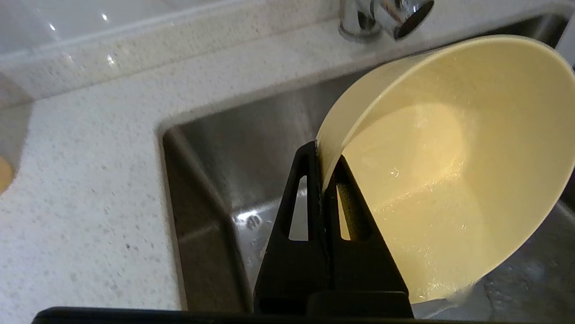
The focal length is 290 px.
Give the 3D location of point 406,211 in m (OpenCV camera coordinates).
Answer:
(0.075, 0.029, 0.184)

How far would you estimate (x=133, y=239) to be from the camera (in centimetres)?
22.9

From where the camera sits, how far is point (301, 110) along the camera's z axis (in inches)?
13.64

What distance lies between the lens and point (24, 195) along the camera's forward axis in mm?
264

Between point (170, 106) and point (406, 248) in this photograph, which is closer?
point (406, 248)

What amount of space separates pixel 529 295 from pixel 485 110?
350 millimetres

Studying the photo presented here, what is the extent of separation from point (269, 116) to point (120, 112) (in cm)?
16.6

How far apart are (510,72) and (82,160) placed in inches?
13.47

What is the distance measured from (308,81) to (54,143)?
27.7 centimetres

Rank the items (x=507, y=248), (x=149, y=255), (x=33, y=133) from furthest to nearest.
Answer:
(x=33, y=133) > (x=149, y=255) > (x=507, y=248)

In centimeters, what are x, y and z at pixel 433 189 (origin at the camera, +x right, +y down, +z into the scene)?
(9.4, 1.5, 18.7)

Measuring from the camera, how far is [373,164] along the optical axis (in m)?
0.175

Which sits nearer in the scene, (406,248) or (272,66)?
(406,248)

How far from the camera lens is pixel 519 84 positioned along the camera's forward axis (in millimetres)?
140

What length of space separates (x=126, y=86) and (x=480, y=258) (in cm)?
38.9

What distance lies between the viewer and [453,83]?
15.4cm

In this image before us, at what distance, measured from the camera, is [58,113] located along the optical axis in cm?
33.3

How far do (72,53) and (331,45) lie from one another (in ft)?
1.013

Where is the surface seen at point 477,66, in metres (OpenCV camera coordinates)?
(0.092, -0.048, 0.140)

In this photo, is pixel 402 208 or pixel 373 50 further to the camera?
pixel 373 50

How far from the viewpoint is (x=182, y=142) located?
0.320 m

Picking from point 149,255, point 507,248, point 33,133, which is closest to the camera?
point 507,248

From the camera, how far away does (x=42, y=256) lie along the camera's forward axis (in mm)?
225
